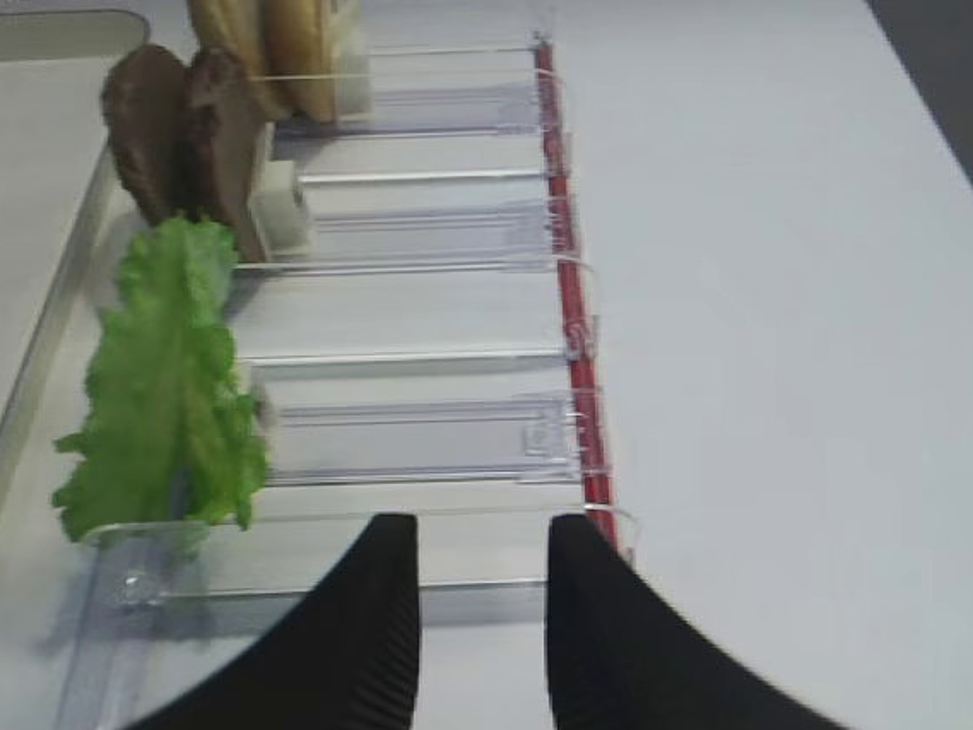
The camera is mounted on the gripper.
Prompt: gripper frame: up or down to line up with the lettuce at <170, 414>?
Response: down

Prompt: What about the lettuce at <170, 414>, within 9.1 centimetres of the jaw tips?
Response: no

